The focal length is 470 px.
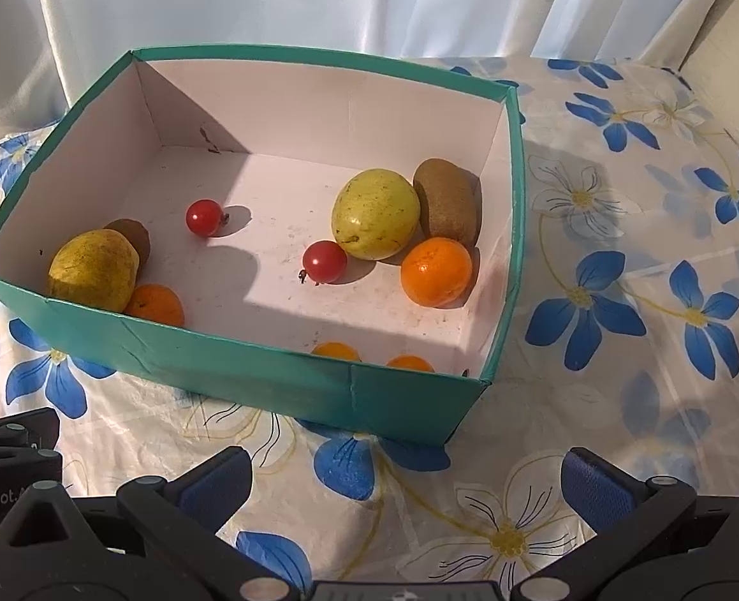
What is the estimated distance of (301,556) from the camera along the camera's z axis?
0.235 m

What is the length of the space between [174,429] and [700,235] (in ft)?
1.508

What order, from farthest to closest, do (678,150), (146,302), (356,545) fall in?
(678,150)
(146,302)
(356,545)

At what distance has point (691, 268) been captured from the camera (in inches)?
13.49

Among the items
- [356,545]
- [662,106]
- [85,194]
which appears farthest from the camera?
[662,106]

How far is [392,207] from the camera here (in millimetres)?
285

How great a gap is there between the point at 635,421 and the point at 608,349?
0.180 ft

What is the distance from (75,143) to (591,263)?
0.389m

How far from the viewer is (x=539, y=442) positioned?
0.270 metres

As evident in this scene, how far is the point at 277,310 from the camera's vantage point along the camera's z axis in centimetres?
30.8

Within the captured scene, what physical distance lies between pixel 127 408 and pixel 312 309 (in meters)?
0.139

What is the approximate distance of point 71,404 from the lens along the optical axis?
0.891ft

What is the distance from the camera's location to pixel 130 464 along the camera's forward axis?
255 millimetres

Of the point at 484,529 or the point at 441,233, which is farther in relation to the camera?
the point at 441,233

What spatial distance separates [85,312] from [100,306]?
0.184 ft

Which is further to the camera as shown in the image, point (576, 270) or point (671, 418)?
point (576, 270)

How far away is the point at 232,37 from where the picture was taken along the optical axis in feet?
1.301

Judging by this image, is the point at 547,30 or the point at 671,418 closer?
the point at 671,418

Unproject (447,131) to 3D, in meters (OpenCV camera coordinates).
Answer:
(0.053, -0.119, 0.317)

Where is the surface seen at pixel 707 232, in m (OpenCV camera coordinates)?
(0.317, -0.071, 0.365)

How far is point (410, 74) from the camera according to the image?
285 mm

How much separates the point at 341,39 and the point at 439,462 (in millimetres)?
402

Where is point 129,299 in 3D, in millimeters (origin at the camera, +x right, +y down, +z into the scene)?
(-146, -3, 264)
